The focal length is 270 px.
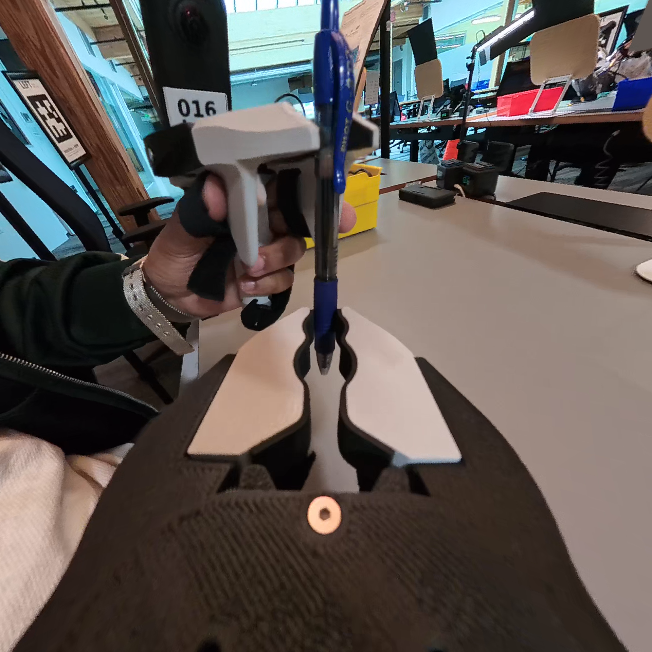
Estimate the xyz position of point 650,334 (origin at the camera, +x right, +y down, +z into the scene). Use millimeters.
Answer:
(284, 8, 239)

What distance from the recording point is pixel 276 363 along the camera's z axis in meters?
0.092

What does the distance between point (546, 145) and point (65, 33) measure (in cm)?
242.3

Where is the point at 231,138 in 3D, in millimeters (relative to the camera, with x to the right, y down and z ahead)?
(-33, -66, 96)

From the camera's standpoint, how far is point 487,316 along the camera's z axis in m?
0.290

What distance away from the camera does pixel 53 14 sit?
1.137m

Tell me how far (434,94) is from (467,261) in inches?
104.37

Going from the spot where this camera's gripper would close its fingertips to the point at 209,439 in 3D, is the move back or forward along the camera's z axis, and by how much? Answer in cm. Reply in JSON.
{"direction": "back", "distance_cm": 7.8}

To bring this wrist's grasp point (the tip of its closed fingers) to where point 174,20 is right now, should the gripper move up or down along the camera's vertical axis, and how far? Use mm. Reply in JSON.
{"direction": "up", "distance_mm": 160}

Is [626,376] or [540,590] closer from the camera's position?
[540,590]

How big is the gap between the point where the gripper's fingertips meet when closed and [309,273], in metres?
0.293

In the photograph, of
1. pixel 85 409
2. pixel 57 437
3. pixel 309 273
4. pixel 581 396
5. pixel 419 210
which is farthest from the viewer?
pixel 419 210

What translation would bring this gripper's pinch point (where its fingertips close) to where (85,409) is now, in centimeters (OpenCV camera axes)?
(-23.2, 8.7, 11.9)

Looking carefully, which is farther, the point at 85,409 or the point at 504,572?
the point at 85,409

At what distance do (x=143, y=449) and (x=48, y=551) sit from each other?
19.0 centimetres

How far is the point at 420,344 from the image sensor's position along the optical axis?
0.273 m

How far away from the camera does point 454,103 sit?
7.827 feet

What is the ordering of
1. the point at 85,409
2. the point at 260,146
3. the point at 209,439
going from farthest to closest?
the point at 85,409
the point at 260,146
the point at 209,439

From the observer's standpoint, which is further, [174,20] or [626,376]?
[626,376]

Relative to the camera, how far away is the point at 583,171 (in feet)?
5.076

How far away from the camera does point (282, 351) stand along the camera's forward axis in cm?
9.7

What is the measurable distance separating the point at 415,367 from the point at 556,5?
7.165 ft

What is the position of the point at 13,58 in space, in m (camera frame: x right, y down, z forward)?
(-4.316, -3.697, 3.777)

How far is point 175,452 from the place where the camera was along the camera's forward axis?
6.4 cm

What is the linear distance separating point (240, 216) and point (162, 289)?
0.375 feet

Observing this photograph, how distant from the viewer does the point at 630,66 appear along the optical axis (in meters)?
1.452

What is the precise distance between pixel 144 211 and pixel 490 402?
1.498m
